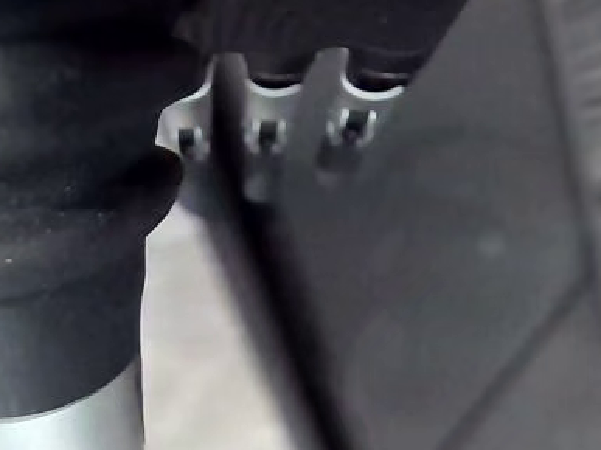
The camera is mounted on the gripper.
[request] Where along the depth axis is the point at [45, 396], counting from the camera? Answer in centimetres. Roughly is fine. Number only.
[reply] 6
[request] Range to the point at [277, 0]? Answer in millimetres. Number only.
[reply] 70
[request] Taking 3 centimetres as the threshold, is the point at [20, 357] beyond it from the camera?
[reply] yes
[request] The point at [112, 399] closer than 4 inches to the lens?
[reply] yes
